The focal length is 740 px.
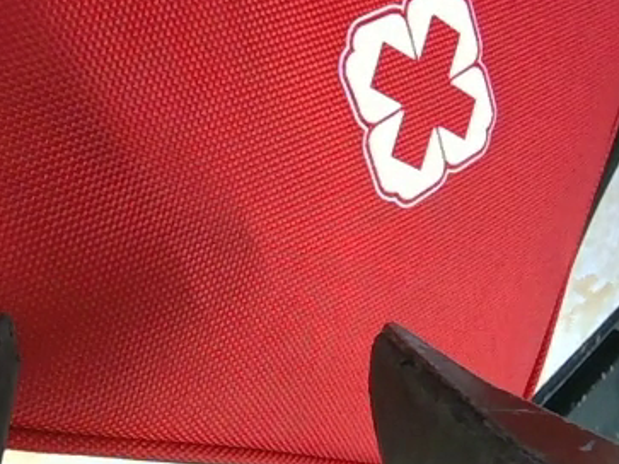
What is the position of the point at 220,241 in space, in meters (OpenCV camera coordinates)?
(-0.021, 0.002, 0.169)

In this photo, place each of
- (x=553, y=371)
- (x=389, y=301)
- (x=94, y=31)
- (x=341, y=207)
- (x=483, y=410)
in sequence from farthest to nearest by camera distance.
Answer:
1. (x=553, y=371)
2. (x=389, y=301)
3. (x=341, y=207)
4. (x=94, y=31)
5. (x=483, y=410)

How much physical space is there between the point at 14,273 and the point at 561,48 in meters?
0.187

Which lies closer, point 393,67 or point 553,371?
point 393,67

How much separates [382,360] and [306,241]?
52mm

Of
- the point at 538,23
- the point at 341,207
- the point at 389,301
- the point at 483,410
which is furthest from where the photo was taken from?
the point at 538,23

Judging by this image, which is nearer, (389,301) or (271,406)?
(271,406)

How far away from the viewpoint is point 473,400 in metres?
0.105

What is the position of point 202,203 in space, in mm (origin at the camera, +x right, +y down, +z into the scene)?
(-24, -6, 164)

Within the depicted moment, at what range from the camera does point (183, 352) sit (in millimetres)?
170

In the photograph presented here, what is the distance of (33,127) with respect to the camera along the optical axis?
138mm

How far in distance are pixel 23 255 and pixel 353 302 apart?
93mm

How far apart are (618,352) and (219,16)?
1.615 feet

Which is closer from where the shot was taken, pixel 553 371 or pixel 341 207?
pixel 341 207

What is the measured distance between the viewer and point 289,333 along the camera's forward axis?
0.189 meters

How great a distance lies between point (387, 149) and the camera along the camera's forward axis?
20.0 cm

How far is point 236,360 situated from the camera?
7.06 inches

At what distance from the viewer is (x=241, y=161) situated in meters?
0.168

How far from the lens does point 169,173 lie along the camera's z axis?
0.157 meters

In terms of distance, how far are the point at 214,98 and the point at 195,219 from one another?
0.088ft

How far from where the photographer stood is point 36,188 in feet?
0.462

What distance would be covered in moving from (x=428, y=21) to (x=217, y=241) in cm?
8.4

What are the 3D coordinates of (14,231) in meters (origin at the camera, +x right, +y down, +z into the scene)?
(-0.059, 0.000, 0.140)
